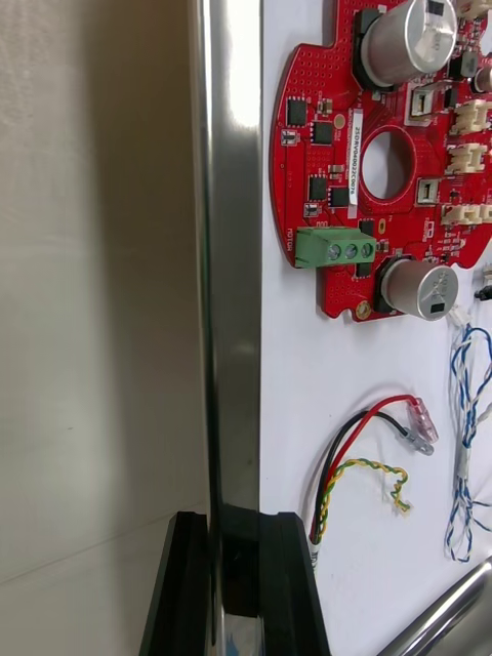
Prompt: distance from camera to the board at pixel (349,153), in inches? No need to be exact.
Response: around 6 inches

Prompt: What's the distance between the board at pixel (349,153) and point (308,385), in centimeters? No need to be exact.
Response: around 9 centimeters

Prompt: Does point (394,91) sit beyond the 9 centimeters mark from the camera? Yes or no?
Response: yes

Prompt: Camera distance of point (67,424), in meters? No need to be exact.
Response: around 0.12 meters

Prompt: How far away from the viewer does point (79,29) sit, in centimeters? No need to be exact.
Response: around 10 centimeters

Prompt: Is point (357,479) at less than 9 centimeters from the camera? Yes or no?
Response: no

